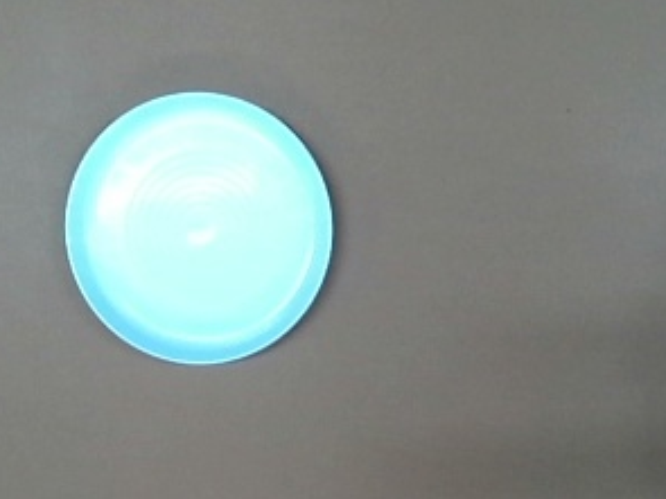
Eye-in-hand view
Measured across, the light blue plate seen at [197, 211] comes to 18.5 cm.
